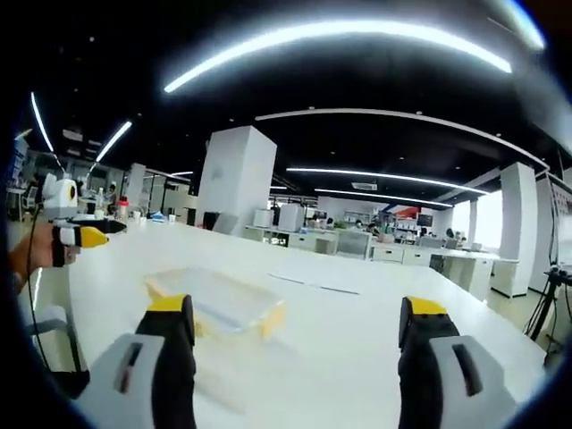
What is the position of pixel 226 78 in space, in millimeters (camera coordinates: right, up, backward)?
(-998, 2016, -2025)

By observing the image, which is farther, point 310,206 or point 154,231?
point 310,206

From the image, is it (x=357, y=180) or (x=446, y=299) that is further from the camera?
(x=357, y=180)

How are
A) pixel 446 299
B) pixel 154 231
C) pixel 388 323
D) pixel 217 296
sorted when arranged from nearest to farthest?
pixel 217 296 < pixel 388 323 < pixel 446 299 < pixel 154 231

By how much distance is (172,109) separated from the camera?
2593 millimetres

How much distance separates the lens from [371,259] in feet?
7.468

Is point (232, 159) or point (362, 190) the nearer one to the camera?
point (232, 159)

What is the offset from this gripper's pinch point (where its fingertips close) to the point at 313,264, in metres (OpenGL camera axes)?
(0.067, -0.155, -0.711)

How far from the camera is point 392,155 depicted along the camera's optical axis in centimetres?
371.3

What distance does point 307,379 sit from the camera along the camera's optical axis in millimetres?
168

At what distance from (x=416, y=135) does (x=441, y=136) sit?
20.87 inches

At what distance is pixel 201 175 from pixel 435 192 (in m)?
6.505

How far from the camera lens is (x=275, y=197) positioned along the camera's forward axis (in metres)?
5.733

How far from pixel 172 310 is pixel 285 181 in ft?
18.082

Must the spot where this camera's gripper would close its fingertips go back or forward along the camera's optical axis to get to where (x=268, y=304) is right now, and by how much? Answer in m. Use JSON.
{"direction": "forward", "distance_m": 0.094}

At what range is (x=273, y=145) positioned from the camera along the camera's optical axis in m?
3.878

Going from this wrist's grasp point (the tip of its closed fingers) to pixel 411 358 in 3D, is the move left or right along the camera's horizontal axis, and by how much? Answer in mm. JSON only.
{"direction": "right", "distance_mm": 40}

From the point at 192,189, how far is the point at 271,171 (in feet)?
5.706

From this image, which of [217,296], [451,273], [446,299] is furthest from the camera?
[451,273]

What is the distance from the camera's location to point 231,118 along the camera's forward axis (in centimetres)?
310.3

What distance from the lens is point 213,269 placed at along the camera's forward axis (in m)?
0.566

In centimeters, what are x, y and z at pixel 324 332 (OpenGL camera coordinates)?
(5.1, -20.3, -29.2)

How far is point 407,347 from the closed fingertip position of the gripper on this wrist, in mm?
77

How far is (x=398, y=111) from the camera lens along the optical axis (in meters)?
2.213

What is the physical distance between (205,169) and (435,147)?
4.707 meters

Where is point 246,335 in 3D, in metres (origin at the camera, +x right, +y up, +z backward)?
(-0.050, -0.116, -0.157)

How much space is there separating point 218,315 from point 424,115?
3168 mm
